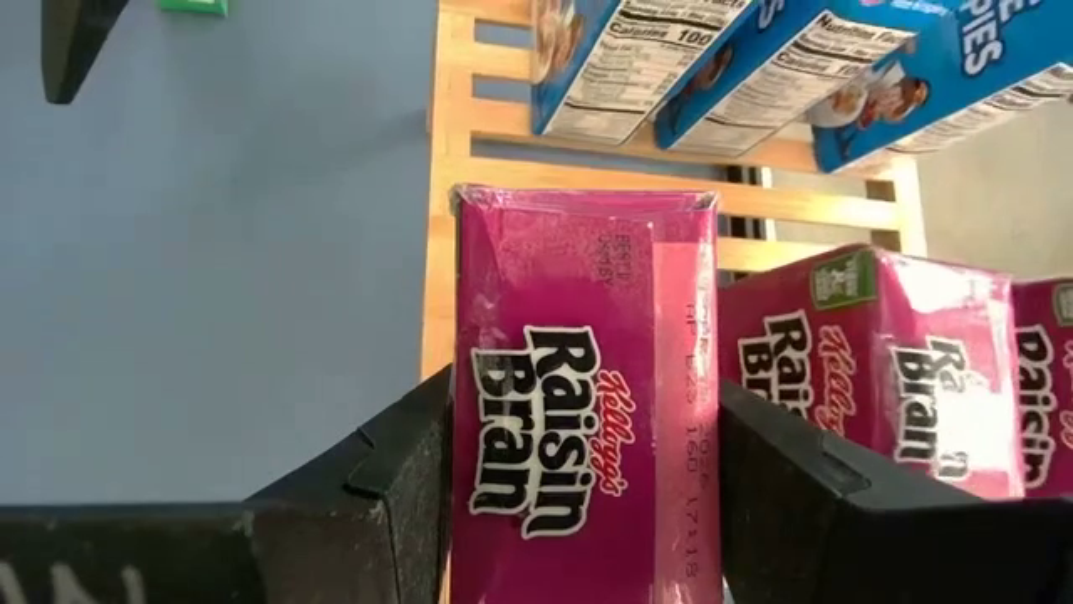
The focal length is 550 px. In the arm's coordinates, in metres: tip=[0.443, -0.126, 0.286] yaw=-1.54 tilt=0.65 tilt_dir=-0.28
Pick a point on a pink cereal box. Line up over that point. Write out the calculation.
Pink cereal box: at (577, 386)
Where the gripper would land: (585, 393)
Error right in the picture ≈ -0.010 m
Error up in the picture ≈ -0.002 m
Picture right, in the arm's axes = (cos(yaw), sin(yaw)) = (cos(-1.54), sin(-1.54)) = (0.031, -1.000)
Picture up, in the arm's axes = (-sin(yaw), cos(yaw)) = (1.000, 0.031)
Move = error right × picture right + error up × picture up = -0.010 × (0.031, -1.000) + (-0.002) × (1.000, 0.031) = (-0.002, 0.010) m
Goal = tip + move = (0.443, -0.126) + (-0.002, 0.010) = (0.441, -0.116) m
Length of the move = √((-0.002)² + 0.010²) = 0.010 m
Already lined up (within 0.02 m)? 0.010 < 0.02, so yes
